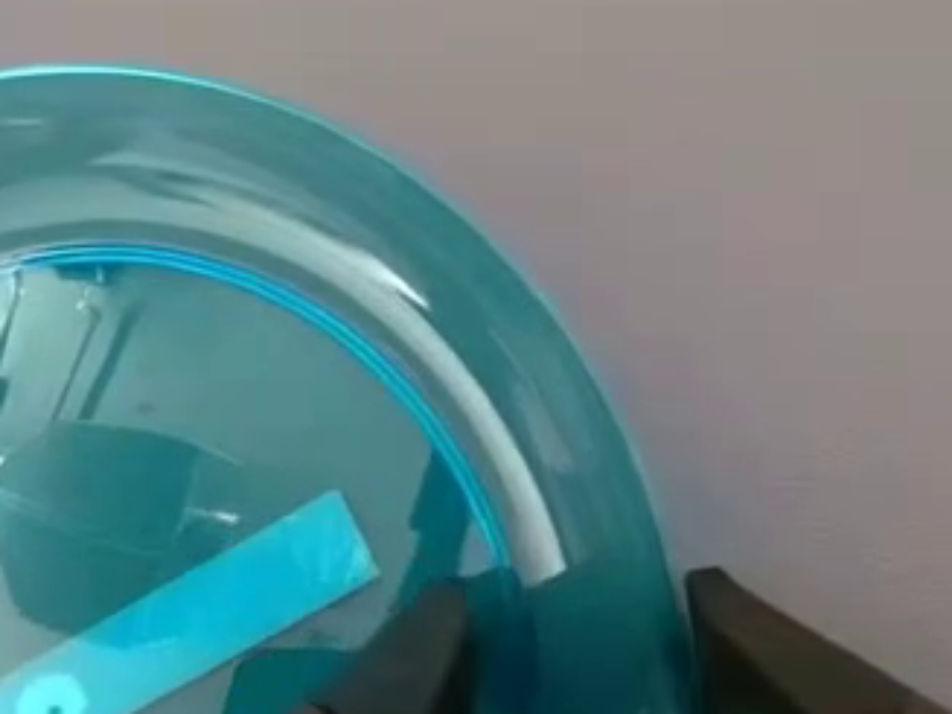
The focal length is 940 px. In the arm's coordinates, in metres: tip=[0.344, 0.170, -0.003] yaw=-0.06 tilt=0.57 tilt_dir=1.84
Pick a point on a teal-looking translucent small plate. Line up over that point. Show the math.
Teal-looking translucent small plate: at (65, 391)
Where the gripper would land: (580, 643)
Gap right in the image ≈ -0.067 m
Gap up in the image ≈ 0.033 m
Image right, in the arm's axes = (cos(yaw), sin(yaw)) = (cos(-0.06), sin(-0.06)) = (0.998, -0.060)
Image up, in the arm's axes = (-sin(yaw), cos(yaw)) = (0.060, 0.998)
Move = gap right · image right + gap up · image up = -0.067 · (0.998, -0.060) + 0.033 · (0.060, 0.998) = (-0.065, 0.037) m
New position = tip + move = (0.344, 0.170) + (-0.065, 0.037) = (0.279, 0.207) m
Length of the move = √((-0.065)² + 0.037²) = 0.075 m
Lined up before moving (within 0.02 m)? 0.075 ≥ 0.02, so no
